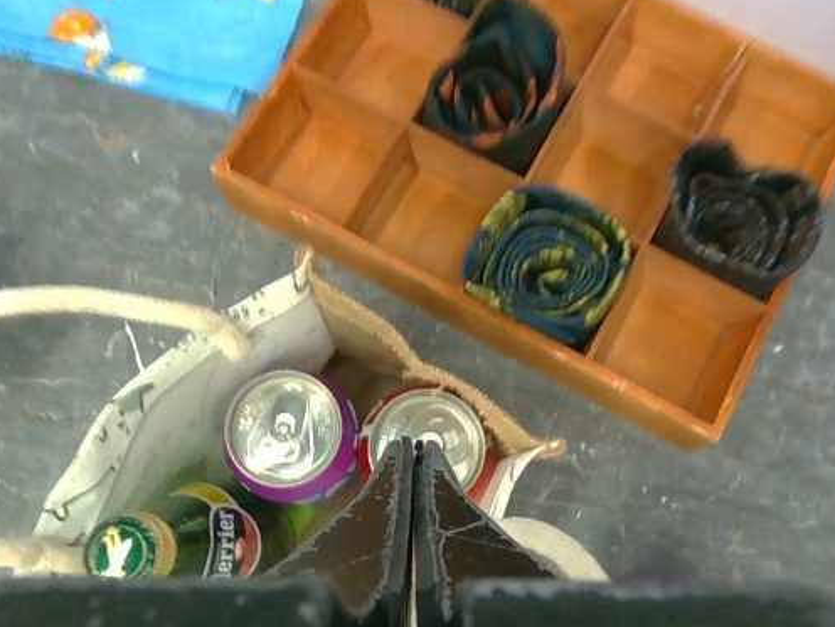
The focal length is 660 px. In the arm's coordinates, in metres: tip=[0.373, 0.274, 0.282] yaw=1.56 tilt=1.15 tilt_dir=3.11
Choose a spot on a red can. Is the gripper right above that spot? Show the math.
Red can: pixel (455, 423)
Spot straight below the gripper: (402, 526)
Offset right in the picture ≈ 0.023 m
Offset up in the picture ≈ 0.039 m
Picture right, in the arm's axes = (cos(yaw), sin(yaw)) = (cos(1.56), sin(1.56)) = (0.011, 1.000)
Picture up, in the arm's axes = (-sin(yaw), cos(yaw)) = (-1.000, 0.011)
Move = offset right × picture right + offset up × picture up = 0.023 × (0.011, 1.000) + 0.039 × (-1.000, 0.011) = (-0.039, 0.023) m
Target = tip + move = (0.373, 0.274) + (-0.039, 0.023) = (0.334, 0.297) m
Length of the move = √((-0.039)² + 0.023²) = 0.045 m
Lined up (within 0.02 m)? 0.045 ≥ 0.02, so no
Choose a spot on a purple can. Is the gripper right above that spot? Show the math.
Purple can: pixel (288, 434)
Spot straight below the gripper: (402, 526)
Offset right in the picture ≈ -0.052 m
Offset up in the picture ≈ 0.035 m
Picture right, in the arm's axes = (cos(yaw), sin(yaw)) = (cos(1.56), sin(1.56)) = (0.011, 1.000)
Picture up, in the arm's axes = (-sin(yaw), cos(yaw)) = (-1.000, 0.011)
Move = offset right × picture right + offset up × picture up = -0.052 × (0.011, 1.000) + 0.035 × (-1.000, 0.011) = (-0.036, -0.052) m
Target = tip + move = (0.373, 0.274) + (-0.036, -0.052) = (0.337, 0.222) m
Length of the move = √((-0.036)² + (-0.052)²) = 0.063 m
Lined up (within 0.02 m)? 0.063 ≥ 0.02, so no
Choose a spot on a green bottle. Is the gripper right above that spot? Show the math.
Green bottle: pixel (169, 536)
Spot straight below the gripper: (402, 526)
Offset right in the picture ≈ -0.083 m
Offset up in the picture ≈ -0.013 m
Picture right, in the arm's axes = (cos(yaw), sin(yaw)) = (cos(1.56), sin(1.56)) = (0.011, 1.000)
Picture up, in the arm's axes = (-sin(yaw), cos(yaw)) = (-1.000, 0.011)
Move = offset right × picture right + offset up × picture up = -0.083 × (0.011, 1.000) + (-0.013) × (-1.000, 0.011) = (0.012, -0.083) m
Target = tip + move = (0.373, 0.274) + (0.012, -0.083) = (0.385, 0.191) m
Length of the move = √(0.012² + (-0.083)²) = 0.084 m
Lined up (within 0.02 m)? 0.084 ≥ 0.02, so no
